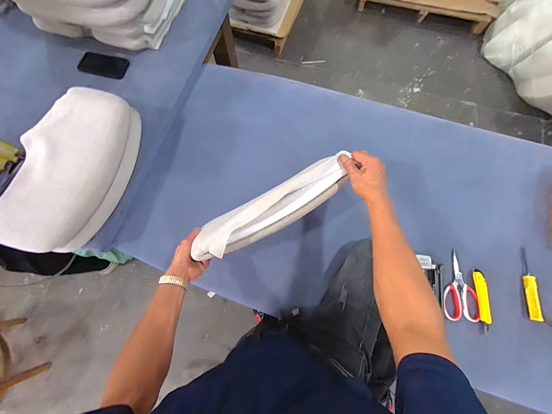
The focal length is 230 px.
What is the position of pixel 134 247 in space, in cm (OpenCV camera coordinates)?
(-42.3, 12.0, 69.9)

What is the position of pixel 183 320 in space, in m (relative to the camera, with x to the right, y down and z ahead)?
(-0.533, 0.655, 1.347)

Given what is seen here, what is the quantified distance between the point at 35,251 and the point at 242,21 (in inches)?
70.55

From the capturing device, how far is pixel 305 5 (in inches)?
74.18

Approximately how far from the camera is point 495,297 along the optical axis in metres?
0.651

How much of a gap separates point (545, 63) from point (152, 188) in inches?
90.35

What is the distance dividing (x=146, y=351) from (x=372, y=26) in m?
2.467

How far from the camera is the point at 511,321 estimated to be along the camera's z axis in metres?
0.638

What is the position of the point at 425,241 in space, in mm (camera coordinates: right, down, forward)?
(439, 103, 687)

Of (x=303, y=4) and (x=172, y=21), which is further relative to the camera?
(x=303, y=4)

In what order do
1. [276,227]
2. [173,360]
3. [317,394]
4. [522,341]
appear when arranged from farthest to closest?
[173,360] > [522,341] > [276,227] > [317,394]

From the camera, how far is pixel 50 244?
1.817ft

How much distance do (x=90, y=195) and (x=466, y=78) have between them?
2495 millimetres

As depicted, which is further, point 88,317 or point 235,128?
point 88,317

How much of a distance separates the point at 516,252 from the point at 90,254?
150.0cm

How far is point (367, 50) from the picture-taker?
1.814m

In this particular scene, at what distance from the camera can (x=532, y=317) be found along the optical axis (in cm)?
62.5

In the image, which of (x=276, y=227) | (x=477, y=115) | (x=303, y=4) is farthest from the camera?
(x=303, y=4)

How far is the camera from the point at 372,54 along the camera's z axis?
1802 mm

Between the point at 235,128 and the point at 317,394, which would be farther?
the point at 235,128

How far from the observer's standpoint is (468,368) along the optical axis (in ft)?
1.994

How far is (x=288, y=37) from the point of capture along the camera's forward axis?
1777 mm

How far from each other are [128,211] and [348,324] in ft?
2.239
